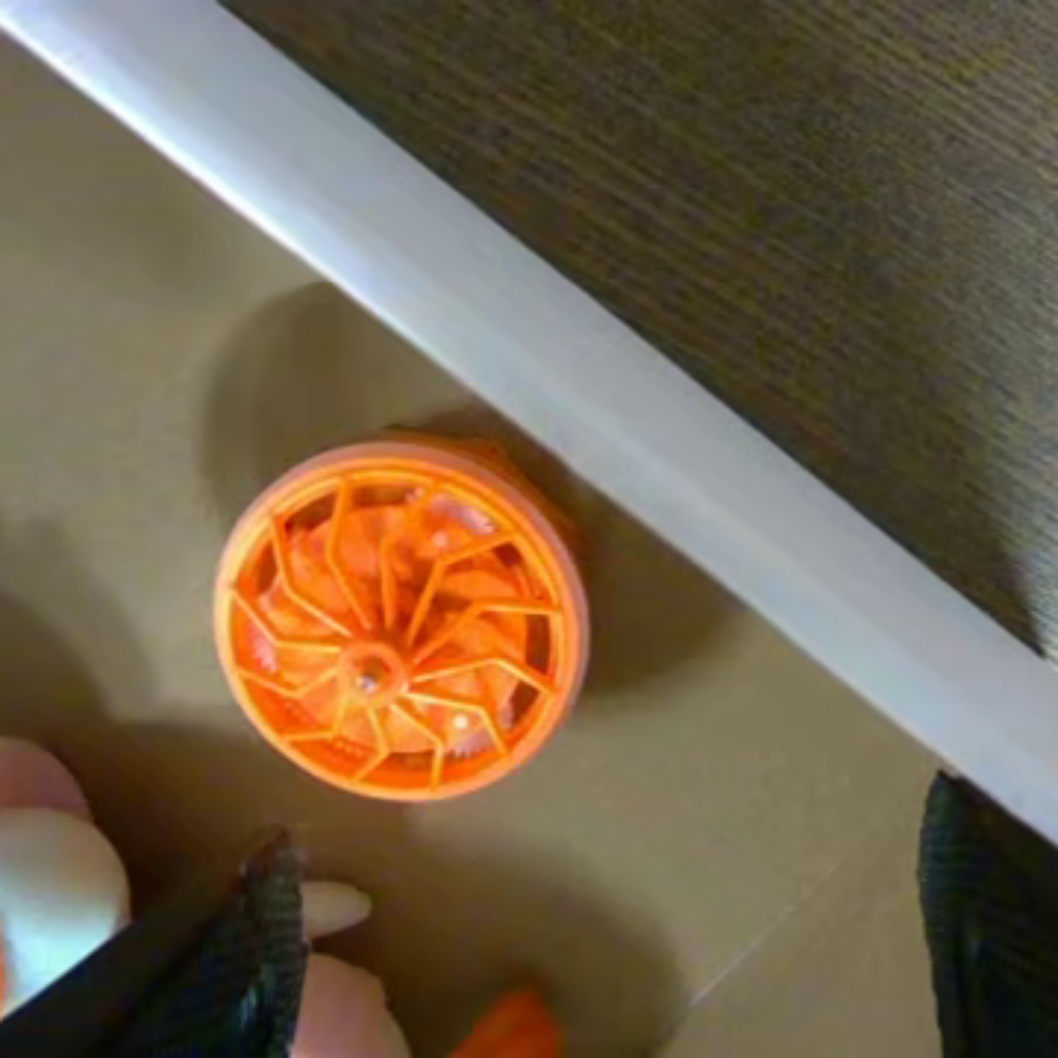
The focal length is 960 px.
What would you say the width of the orange disc seen at 401,601 is?
About 5.2 cm

